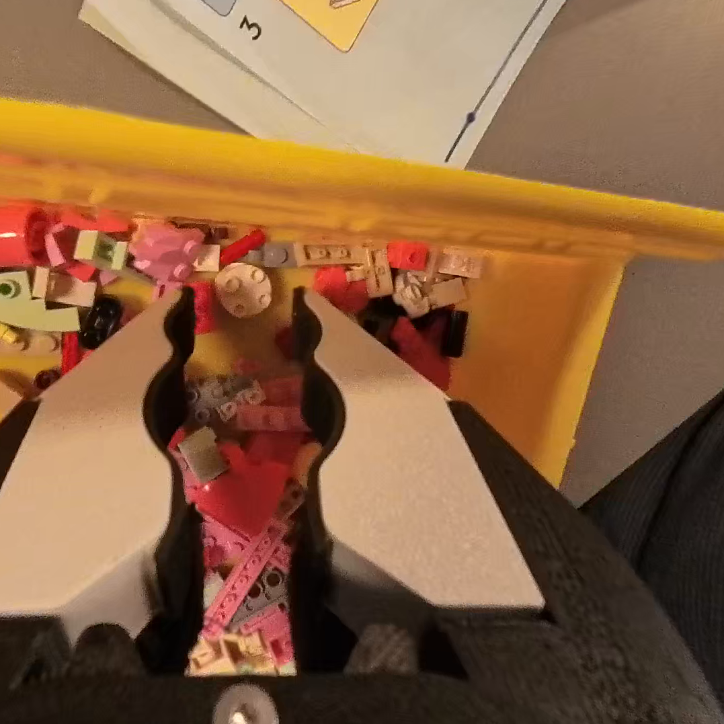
* **d(the tan round studded brick near 243,290, point 431,685):** 12.1 cm
* **larger camera distance the tan round studded brick near 243,290 or point 277,661:** Point 277,661
* **point 431,685 depth estimate:** 5.6 cm
* **point 701,561 distance from point 280,42:** 37.8 cm
* **depth of point 701,561:** 37.7 cm
* **point 73,441 depth from viewpoint:** 7.9 cm
* **range to point 280,42:** 15.2 cm
* **more distant: point 359,93 or point 668,629:** Point 359,93
